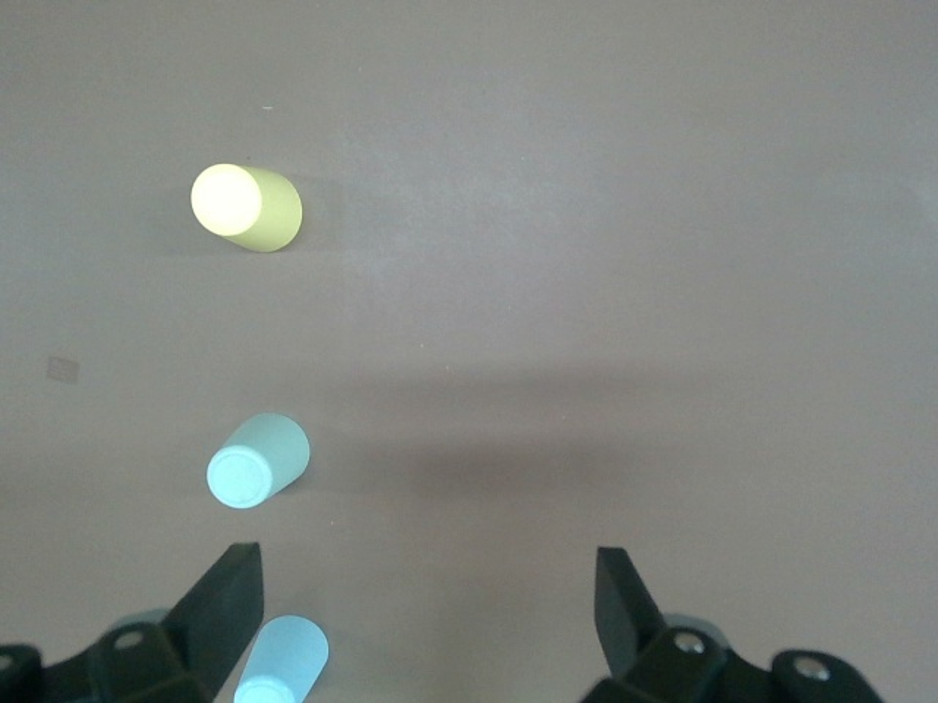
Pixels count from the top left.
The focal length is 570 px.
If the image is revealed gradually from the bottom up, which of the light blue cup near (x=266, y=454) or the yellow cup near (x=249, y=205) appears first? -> The light blue cup.
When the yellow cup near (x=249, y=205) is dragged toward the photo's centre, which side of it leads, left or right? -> Right.
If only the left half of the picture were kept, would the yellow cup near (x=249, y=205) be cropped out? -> No.
